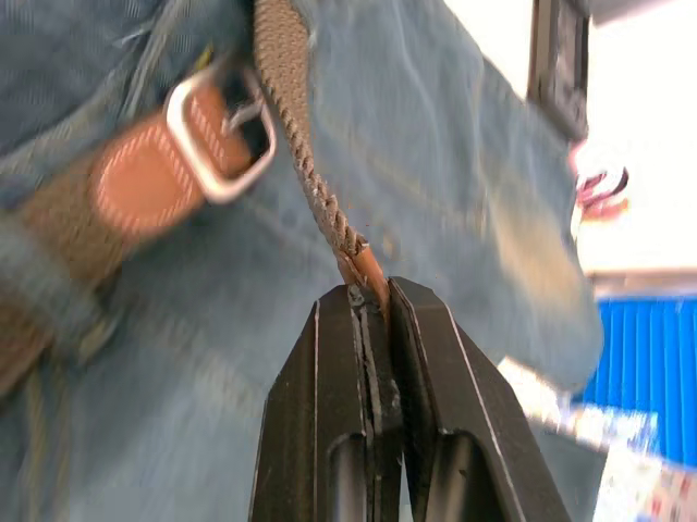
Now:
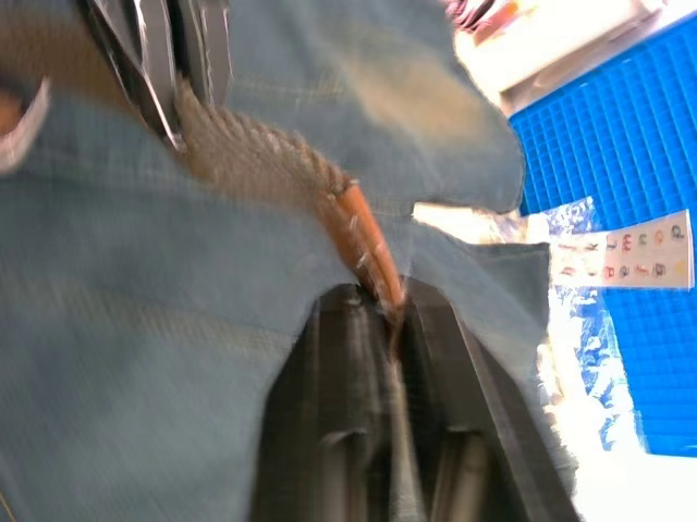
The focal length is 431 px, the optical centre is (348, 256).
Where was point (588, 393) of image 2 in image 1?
out of view
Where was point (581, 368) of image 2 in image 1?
out of view
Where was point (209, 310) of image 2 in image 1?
hidden
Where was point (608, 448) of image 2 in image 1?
out of view
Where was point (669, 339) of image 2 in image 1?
out of view
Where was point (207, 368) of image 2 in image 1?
hidden
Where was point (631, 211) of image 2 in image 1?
out of view
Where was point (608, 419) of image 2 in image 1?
out of view
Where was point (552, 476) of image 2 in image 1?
on the gripper
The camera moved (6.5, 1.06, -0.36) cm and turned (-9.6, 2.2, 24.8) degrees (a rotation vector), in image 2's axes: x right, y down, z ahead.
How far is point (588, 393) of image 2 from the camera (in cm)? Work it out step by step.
In image 1: out of view, so can't triangulate
Depth by eye ≈ 43.6 cm
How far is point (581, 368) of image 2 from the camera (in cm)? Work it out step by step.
In image 1: out of view, so can't triangulate
Depth by eye ≈ 44.1 cm
